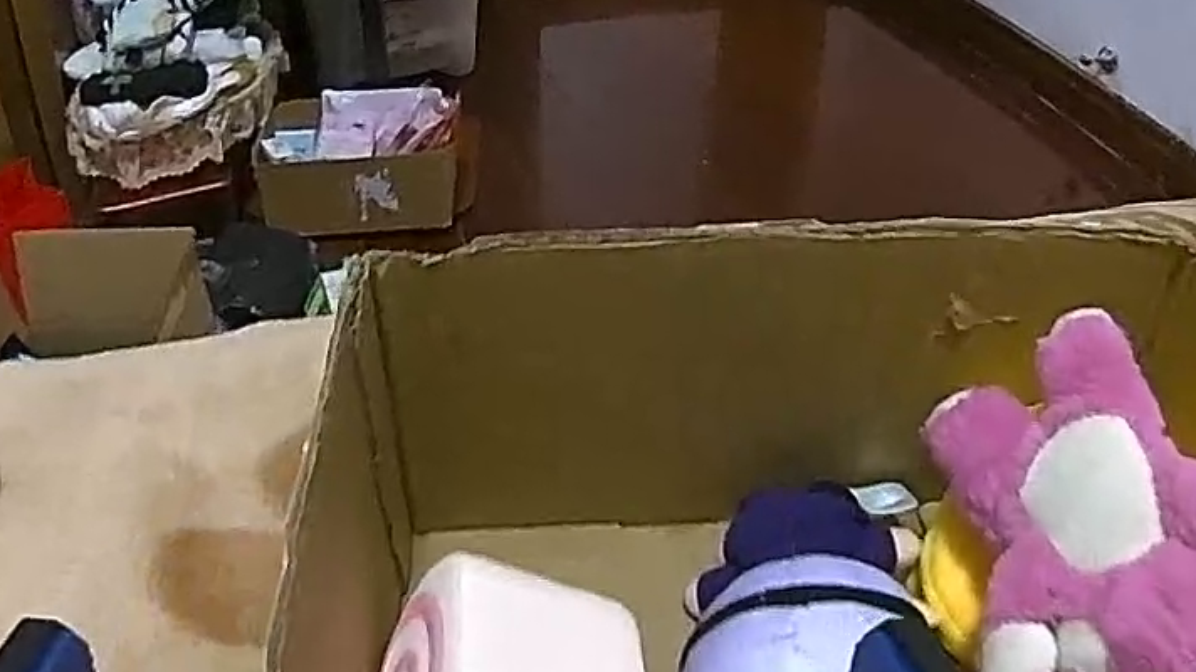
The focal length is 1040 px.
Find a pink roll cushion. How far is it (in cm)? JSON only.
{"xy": [514, 664], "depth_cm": 22.0}
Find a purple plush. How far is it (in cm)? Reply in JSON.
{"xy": [783, 630], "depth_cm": 23.2}
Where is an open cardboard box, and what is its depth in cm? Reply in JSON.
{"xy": [540, 362], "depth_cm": 28.2}
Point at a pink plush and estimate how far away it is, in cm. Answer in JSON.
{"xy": [1111, 546], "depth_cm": 19.3}
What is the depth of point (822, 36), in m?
1.820
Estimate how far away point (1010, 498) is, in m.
0.226
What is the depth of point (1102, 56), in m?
1.385
